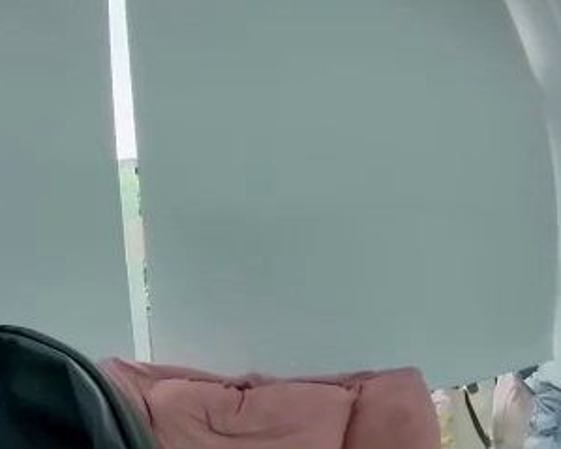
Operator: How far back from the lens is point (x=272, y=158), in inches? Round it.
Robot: About 28 in.
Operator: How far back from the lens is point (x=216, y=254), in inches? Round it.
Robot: About 26 in.
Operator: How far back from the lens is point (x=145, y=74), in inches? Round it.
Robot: About 25 in.
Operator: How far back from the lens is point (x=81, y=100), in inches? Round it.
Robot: About 23 in.
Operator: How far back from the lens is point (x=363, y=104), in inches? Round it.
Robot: About 33 in.
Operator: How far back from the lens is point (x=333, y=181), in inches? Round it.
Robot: About 30 in.
